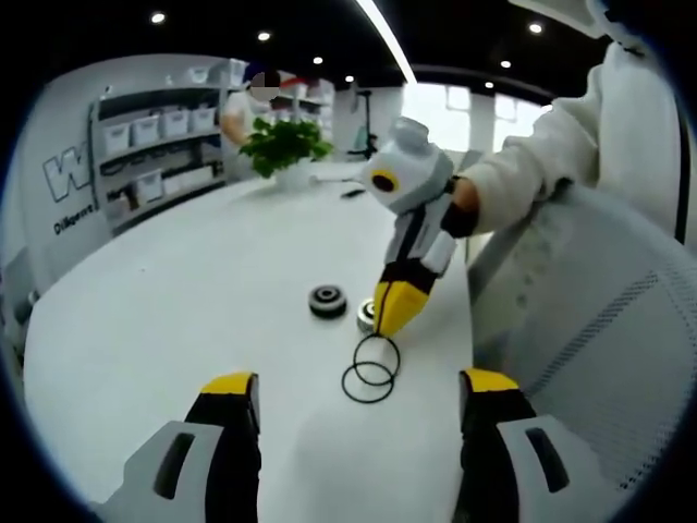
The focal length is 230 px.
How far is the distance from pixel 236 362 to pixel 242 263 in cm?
21.2

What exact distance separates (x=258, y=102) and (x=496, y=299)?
68.13 inches

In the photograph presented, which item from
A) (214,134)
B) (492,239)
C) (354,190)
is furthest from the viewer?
(214,134)

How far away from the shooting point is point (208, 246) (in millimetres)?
425

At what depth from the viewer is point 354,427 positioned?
145 millimetres

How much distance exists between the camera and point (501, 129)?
3.700 meters

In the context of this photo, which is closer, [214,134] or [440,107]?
[214,134]

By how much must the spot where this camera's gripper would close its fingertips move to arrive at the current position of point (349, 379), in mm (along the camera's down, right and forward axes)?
(39, -9, 69)

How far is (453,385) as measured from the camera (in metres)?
0.173

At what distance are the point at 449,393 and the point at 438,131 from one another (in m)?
5.471

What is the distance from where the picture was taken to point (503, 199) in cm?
21.2

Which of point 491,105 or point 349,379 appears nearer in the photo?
point 349,379

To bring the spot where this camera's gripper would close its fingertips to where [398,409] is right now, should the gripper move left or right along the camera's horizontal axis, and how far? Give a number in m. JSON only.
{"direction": "right", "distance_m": 0.031}

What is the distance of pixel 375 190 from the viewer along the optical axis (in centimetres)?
21.9

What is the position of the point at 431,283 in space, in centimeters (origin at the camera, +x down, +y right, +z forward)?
(1.3, 6.3, 18.5)

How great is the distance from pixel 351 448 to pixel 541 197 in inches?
14.12

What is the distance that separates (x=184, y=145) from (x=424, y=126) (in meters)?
2.930

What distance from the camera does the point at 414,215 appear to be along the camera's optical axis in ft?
0.733

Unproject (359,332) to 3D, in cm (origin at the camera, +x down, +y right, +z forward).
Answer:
(6.8, 0.5, 23.4)

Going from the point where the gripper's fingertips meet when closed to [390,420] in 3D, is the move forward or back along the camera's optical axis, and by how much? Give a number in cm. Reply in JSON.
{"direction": "forward", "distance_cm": 3.5}

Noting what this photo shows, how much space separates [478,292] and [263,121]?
2.910ft

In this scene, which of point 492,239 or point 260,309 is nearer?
point 260,309

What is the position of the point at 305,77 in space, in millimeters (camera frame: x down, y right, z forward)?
(-3543, -928, 3176)

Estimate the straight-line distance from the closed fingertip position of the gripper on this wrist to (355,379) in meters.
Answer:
0.079

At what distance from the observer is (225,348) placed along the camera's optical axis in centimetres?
20.7

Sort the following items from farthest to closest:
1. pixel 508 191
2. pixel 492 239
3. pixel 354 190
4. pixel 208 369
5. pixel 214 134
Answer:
pixel 214 134
pixel 354 190
pixel 492 239
pixel 508 191
pixel 208 369

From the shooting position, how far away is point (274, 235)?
457mm
